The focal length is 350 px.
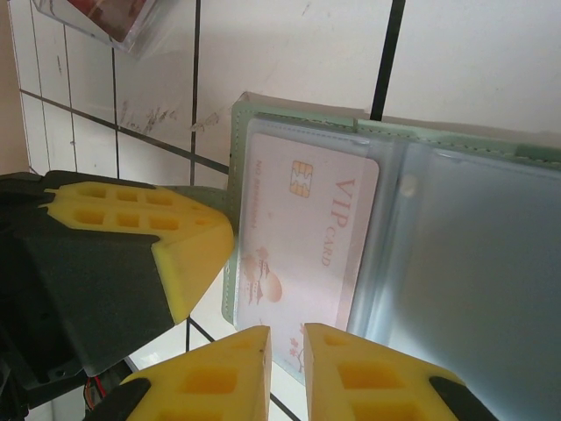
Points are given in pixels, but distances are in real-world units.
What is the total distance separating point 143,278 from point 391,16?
0.11 metres

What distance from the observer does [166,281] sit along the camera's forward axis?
11.4 cm

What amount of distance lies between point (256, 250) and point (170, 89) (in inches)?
3.99

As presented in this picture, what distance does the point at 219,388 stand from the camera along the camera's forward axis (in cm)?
7.0

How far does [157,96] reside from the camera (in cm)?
19.4

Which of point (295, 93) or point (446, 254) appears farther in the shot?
point (295, 93)

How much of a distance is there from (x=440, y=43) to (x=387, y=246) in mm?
56

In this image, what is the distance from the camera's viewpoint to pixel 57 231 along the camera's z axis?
99mm

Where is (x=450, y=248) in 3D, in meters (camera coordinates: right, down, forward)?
(0.044, 0.009, 0.089)

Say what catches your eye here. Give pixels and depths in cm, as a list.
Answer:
- pale VIP card (303,237): 12.4 cm

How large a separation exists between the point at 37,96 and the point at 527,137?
45.7 cm

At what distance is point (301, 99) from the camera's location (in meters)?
0.12

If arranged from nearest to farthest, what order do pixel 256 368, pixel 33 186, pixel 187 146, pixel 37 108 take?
pixel 256 368 → pixel 33 186 → pixel 187 146 → pixel 37 108

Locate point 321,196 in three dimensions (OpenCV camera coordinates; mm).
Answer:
(14, -6, 116)

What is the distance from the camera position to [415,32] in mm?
92

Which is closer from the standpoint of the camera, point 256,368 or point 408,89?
point 256,368

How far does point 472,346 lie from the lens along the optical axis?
0.09 m

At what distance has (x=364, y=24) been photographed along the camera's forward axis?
101mm
